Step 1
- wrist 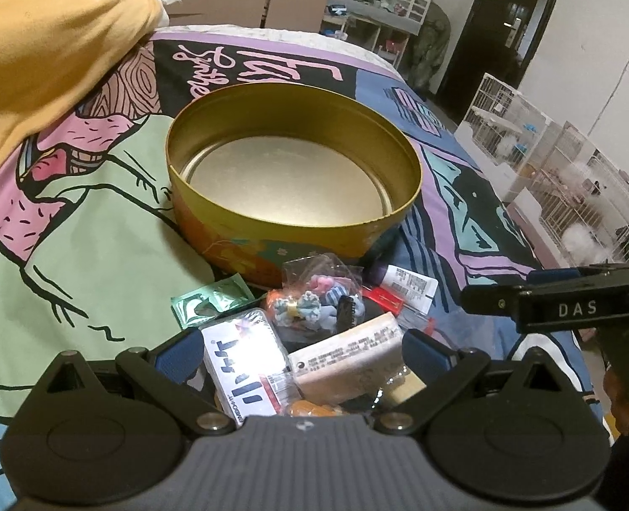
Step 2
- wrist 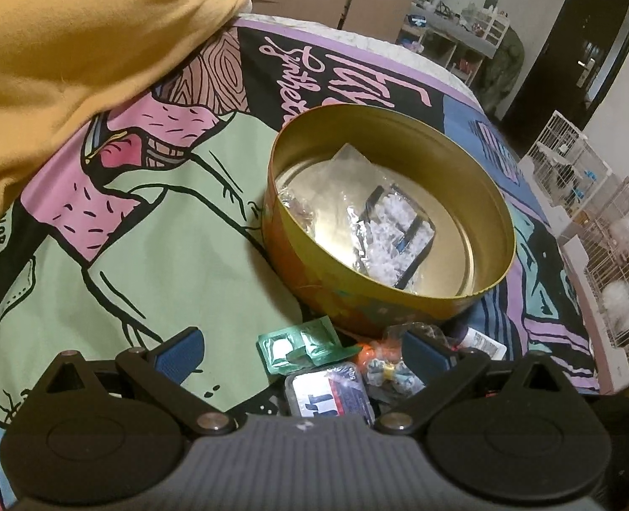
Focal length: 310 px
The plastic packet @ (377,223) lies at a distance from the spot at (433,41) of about 94.4 inches.
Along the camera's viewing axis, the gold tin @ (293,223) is 9.0 inches out.
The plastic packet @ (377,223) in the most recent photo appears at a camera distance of 12.6 inches.
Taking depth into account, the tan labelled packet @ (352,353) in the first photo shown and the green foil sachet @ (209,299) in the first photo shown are 5.2 inches apart.
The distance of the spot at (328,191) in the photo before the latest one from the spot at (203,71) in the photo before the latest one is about 15.1 inches.
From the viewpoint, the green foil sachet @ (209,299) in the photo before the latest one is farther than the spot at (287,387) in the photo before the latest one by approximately 2.1 inches.
